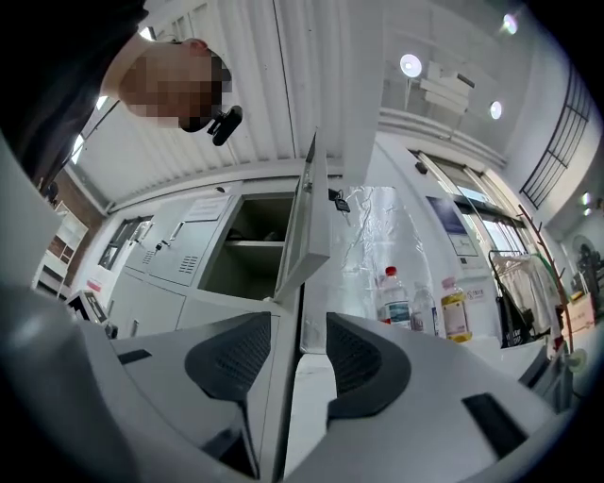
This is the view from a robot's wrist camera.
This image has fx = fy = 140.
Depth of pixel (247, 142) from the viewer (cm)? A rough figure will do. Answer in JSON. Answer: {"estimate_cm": 128}
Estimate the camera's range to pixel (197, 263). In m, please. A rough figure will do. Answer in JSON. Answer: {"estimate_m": 0.40}
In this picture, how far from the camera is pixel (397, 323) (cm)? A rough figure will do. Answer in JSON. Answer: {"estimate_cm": 27}
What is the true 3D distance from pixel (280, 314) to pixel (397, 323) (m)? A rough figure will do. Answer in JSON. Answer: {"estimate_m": 0.28}
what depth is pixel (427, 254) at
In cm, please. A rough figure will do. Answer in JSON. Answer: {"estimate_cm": 79}
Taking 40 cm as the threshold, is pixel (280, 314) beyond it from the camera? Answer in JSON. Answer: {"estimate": false}
